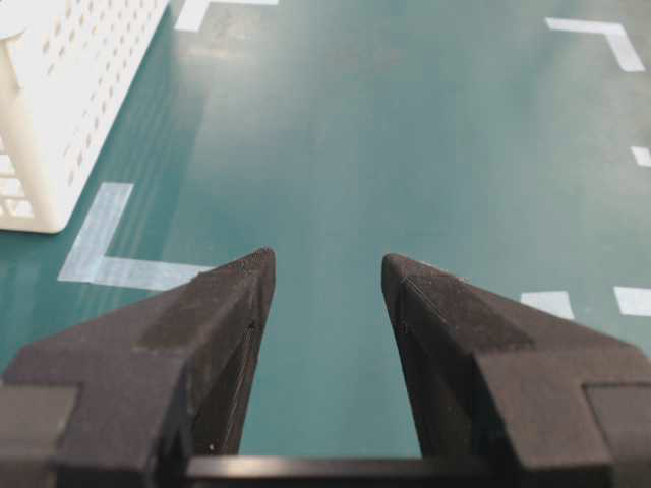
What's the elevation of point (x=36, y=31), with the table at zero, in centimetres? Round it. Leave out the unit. 11
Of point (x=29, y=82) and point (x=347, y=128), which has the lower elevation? point (x=347, y=128)
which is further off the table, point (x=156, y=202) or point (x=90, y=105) point (x=90, y=105)
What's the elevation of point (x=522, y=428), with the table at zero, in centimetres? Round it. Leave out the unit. 20
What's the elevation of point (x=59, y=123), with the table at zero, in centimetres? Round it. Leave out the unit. 6
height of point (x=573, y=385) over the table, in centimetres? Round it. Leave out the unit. 20
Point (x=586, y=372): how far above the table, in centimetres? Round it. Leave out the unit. 20
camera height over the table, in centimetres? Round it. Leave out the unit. 25
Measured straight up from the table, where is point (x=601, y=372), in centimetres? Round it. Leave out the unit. 20
